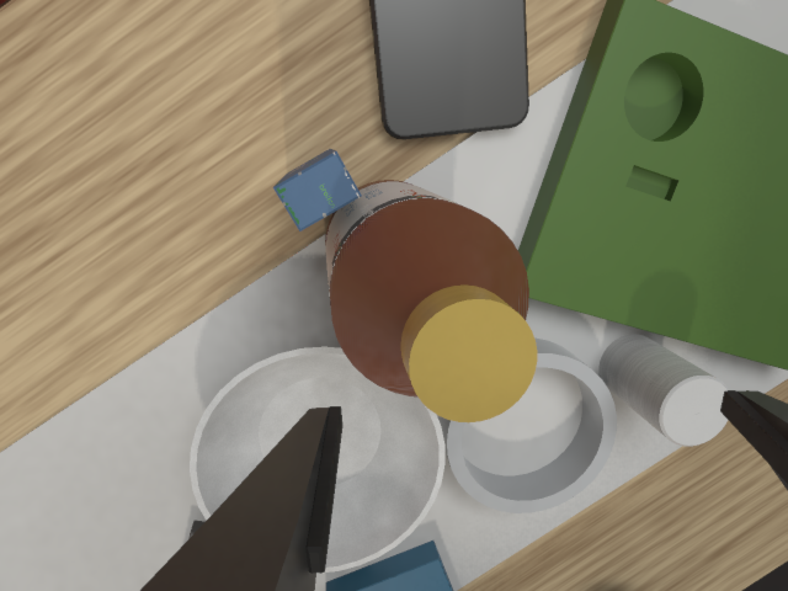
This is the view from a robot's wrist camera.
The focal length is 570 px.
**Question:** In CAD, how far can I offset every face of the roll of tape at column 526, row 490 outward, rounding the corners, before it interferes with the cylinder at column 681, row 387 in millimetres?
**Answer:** About 5 mm.

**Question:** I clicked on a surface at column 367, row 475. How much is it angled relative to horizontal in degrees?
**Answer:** About 36 degrees.

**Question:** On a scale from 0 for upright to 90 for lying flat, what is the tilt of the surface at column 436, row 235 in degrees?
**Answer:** About 30 degrees.

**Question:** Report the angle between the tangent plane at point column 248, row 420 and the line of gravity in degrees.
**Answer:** About 49 degrees.

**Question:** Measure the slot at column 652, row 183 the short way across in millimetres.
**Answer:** About 11 mm.

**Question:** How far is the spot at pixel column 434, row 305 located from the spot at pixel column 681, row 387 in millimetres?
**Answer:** About 178 mm.

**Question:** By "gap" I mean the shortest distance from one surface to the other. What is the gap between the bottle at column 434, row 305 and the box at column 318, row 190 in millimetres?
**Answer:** About 6 mm.

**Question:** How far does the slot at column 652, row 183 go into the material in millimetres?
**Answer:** About 6 mm.

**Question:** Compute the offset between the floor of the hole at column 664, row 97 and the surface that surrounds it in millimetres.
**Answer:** About 16 mm.

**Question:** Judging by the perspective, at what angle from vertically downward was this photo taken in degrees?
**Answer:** About 17 degrees.

